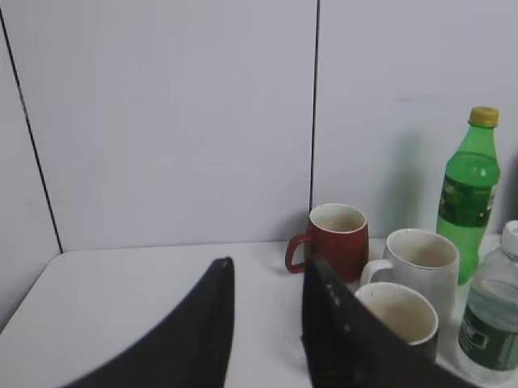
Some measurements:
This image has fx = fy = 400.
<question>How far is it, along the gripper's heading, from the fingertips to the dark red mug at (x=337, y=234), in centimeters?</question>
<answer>I'd say 36.2 centimeters.</answer>
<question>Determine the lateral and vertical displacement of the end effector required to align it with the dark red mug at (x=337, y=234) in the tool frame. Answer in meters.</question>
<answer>You'd move 0.097 meters to the right and 0.178 meters down.</answer>
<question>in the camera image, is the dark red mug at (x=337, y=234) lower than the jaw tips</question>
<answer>No.</answer>
